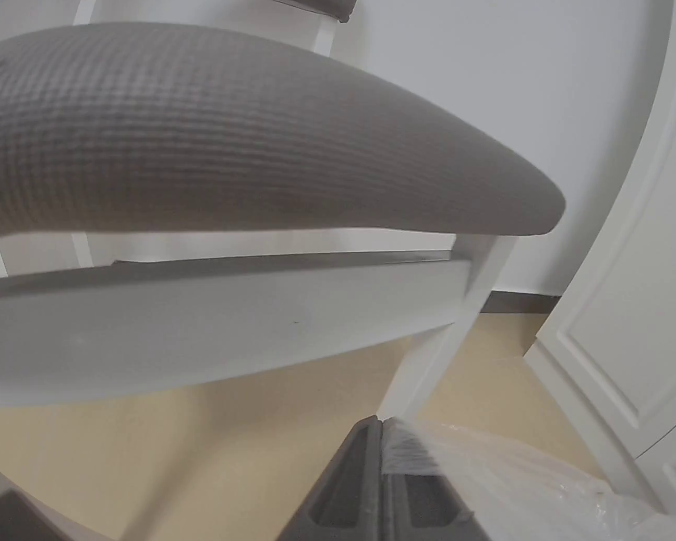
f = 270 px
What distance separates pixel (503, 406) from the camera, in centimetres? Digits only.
48.8
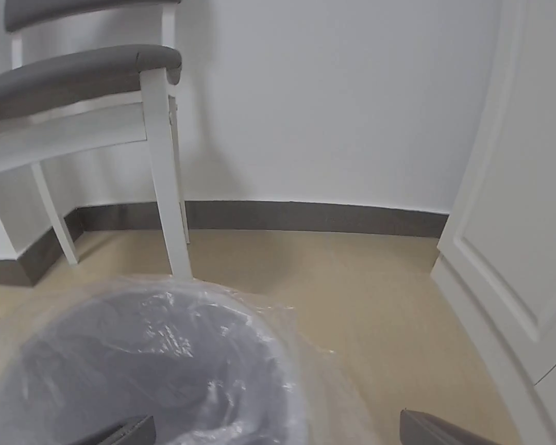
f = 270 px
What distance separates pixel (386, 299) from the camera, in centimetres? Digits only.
56.7
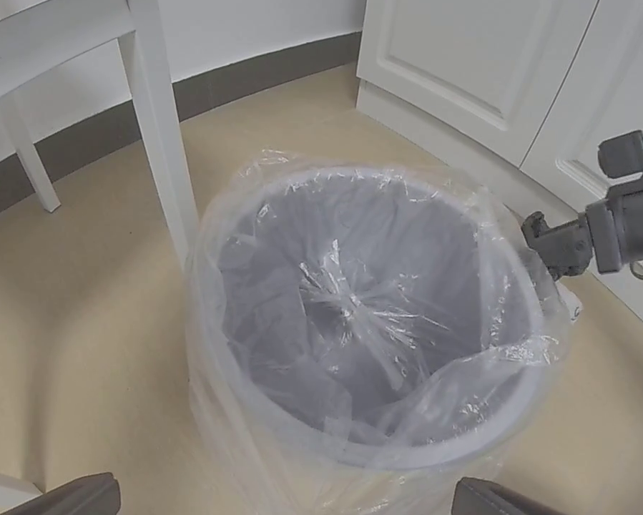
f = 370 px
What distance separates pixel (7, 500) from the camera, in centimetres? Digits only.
24.1
